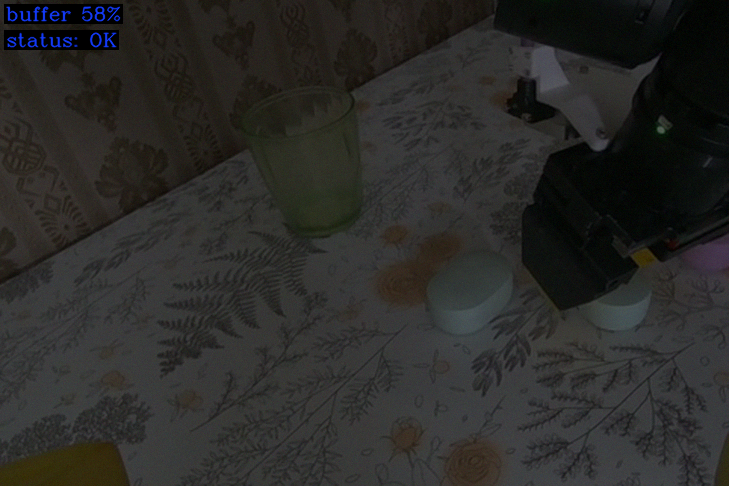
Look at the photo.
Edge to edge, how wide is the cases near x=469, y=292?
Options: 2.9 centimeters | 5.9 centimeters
5.9 centimeters
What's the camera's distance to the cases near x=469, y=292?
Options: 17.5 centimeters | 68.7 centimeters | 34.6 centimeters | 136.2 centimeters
34.6 centimeters
